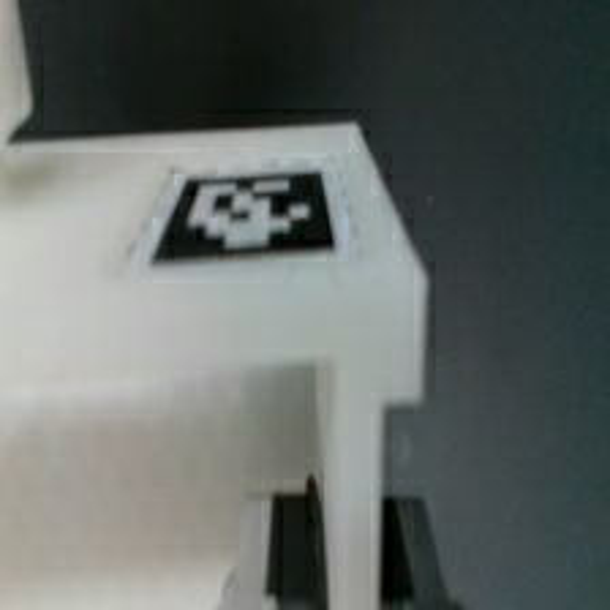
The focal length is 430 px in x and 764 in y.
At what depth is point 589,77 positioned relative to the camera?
132 mm

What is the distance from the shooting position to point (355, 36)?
0.13 m

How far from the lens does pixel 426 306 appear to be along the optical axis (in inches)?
5.73

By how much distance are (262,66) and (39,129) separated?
6.6 centimetres

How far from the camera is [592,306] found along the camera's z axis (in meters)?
0.15

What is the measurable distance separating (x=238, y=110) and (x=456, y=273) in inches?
3.02

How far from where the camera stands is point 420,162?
135 mm

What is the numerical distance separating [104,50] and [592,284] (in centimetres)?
16.1

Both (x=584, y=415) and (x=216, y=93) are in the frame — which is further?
(x=584, y=415)

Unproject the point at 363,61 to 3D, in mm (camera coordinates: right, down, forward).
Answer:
(16, -40, 127)

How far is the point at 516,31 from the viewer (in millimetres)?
128

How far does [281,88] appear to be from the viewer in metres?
0.13

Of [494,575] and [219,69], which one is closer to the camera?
[219,69]

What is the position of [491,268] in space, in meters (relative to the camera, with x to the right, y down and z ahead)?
(0.061, -0.006, 0.144)

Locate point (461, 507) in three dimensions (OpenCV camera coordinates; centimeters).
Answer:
(5.8, 4.4, 16.4)

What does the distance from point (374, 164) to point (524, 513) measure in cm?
9.9

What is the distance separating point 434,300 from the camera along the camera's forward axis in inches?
5.72

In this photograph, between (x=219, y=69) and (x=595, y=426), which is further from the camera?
(x=595, y=426)

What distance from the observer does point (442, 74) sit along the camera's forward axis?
0.13m

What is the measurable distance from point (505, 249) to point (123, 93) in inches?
4.81

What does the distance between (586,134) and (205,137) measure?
118 millimetres
